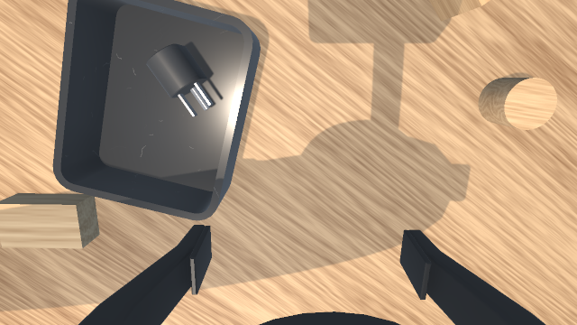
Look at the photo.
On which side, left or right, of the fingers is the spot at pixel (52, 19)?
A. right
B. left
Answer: B
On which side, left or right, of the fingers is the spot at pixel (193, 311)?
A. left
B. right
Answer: A
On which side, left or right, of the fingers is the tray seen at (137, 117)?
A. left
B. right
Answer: A
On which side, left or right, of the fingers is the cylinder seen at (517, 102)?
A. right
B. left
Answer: A
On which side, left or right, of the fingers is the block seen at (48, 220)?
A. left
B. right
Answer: A
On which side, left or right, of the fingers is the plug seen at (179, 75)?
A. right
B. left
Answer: B
